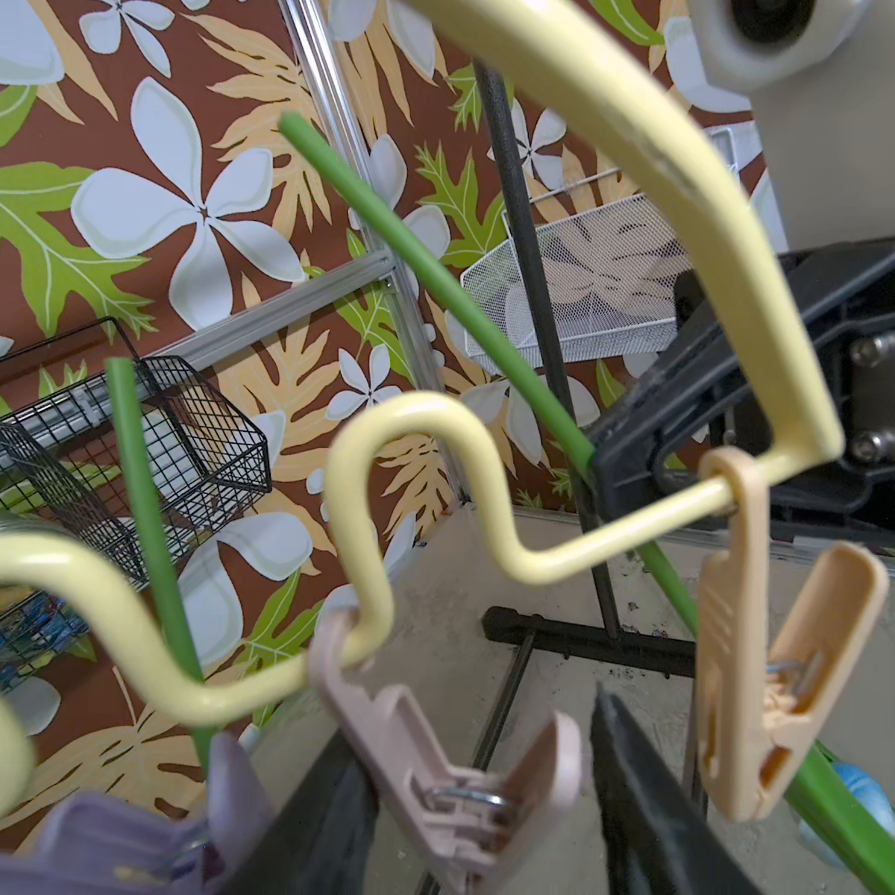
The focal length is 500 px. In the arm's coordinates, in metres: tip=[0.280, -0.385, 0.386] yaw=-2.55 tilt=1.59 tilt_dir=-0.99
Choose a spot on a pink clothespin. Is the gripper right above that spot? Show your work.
Pink clothespin: at (447, 767)
Going straight down, the gripper lands at: (492, 723)
Offset right in the image ≈ -0.009 m
Offset up in the image ≈ -0.007 m
Image right, in the arm's axes = (cos(yaw), sin(yaw)) = (cos(-2.55), sin(-2.55)) = (-0.830, -0.558)
Image up, in the arm's axes = (-sin(yaw), cos(yaw)) = (0.558, -0.830)
Move = offset right × image right + offset up × image up = -0.009 × (-0.830, -0.558) + (-0.007) × (0.558, -0.830) = (0.004, 0.011) m
New position = tip + move = (0.280, -0.385) + (0.004, 0.011) = (0.284, -0.374) m
Distance to move = √(0.004² + 0.011²) = 0.012 m
Lined up (within 0.02 m)? 0.012 < 0.02, so yes
